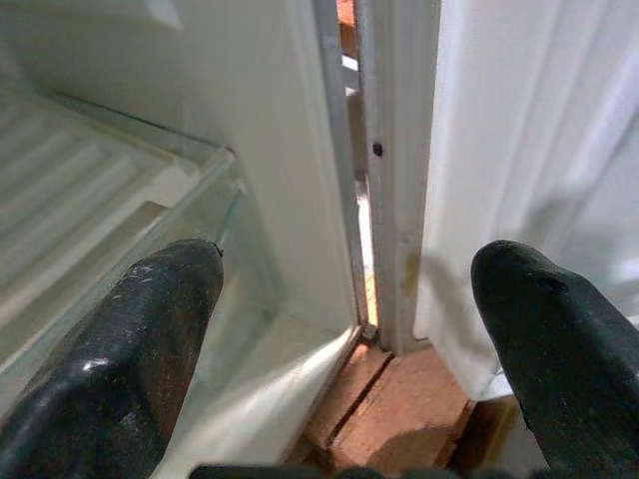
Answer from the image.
Is the point at (29, 282) in excess of 11 inches from the lens? Return a boolean. Answer: false
Is the point at (429, 72) in excess of 6 inches from the lens? Return a boolean. Answer: true
Is the point at (398, 306) in excess of 6.1 inches from the lens? Return a boolean. Answer: true
Is the point at (374, 204) in excess of 20 inches from the lens? Return a boolean. Answer: false
Is the point at (55, 332) in excess of 4 inches from the lens? Return a boolean. Answer: true
Is the point at (428, 118) in excess of 5 inches from the lens? Return a boolean. Answer: true
Please report the distance between the lens and the point at (214, 133). [inches] Answer: about 11.1 inches
How far apart, point to point, are the point at (398, 306) and the point at (214, 133), in inches? Answer: about 8.3 inches
